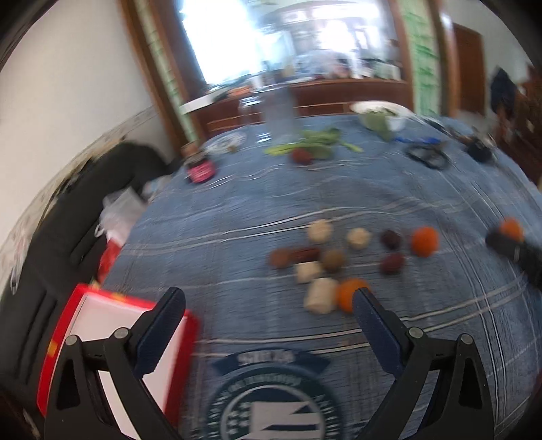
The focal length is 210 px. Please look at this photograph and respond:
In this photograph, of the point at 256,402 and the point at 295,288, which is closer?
the point at 256,402

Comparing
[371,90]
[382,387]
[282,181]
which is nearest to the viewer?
[382,387]

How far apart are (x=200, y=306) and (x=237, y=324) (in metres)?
0.052

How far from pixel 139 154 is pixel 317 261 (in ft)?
4.161

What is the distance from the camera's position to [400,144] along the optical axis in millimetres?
353

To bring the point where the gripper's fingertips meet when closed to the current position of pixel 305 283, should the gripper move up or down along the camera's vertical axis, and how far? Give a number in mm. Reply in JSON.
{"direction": "down", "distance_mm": 21}

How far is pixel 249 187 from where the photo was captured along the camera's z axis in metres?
0.363

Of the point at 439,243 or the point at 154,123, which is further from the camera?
the point at 154,123

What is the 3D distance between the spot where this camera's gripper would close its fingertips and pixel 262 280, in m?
0.094

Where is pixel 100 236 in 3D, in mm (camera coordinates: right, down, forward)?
(-821, 37, 779)

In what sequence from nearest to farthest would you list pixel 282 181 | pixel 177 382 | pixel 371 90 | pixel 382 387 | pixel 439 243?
pixel 382 387
pixel 177 382
pixel 439 243
pixel 282 181
pixel 371 90

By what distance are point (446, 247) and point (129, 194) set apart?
970 millimetres

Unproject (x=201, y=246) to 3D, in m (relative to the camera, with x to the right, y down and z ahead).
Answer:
(-0.095, 0.025, 0.285)

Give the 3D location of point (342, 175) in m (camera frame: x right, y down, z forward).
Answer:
(0.120, -0.087, 0.320)

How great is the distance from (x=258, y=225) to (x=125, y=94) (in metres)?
1.587

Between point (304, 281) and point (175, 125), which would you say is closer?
point (304, 281)

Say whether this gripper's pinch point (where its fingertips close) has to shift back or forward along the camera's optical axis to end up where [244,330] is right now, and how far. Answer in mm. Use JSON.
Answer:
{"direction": "forward", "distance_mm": 55}

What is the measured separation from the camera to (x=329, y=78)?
73.6 centimetres

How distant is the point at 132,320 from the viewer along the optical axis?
20.8cm

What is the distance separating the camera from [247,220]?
0.298m

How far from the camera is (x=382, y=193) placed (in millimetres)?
254

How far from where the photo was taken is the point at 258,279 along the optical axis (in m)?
0.224

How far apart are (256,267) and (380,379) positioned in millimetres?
176

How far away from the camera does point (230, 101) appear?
92.6 cm

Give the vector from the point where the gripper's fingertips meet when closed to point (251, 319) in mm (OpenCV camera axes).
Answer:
(-17, 54, 62)

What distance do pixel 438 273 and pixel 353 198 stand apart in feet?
0.501

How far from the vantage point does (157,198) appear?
0.425 m
